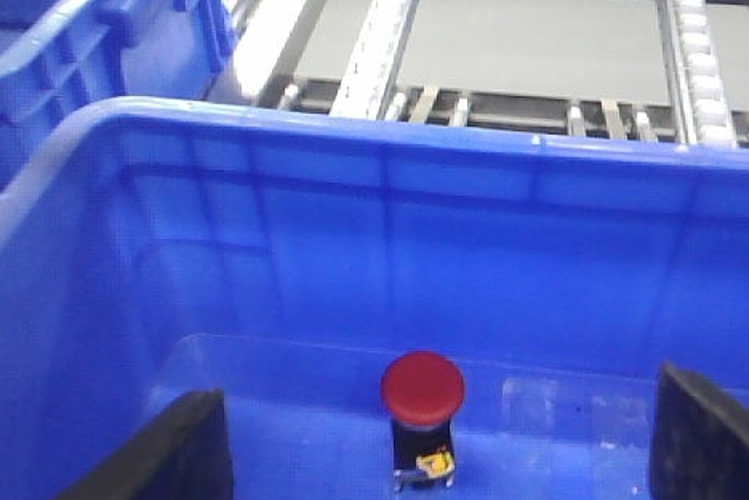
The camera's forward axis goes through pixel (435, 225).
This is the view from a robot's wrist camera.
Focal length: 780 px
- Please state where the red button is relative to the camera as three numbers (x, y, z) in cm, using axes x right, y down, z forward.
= (-0.5, 7.2, 35.5)
